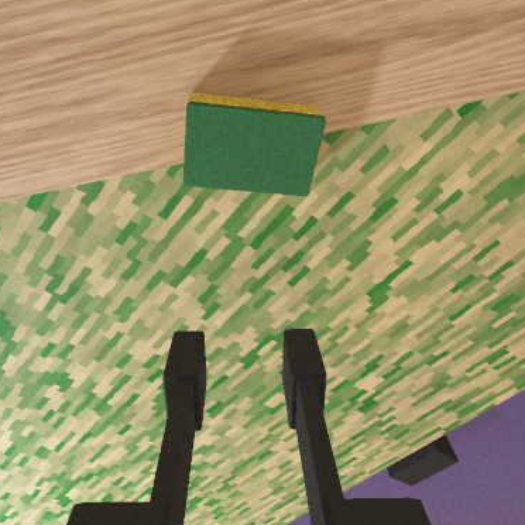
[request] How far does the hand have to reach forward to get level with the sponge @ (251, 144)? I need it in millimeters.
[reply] 244 millimeters
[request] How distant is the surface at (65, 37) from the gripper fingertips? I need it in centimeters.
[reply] 30.5 centimeters
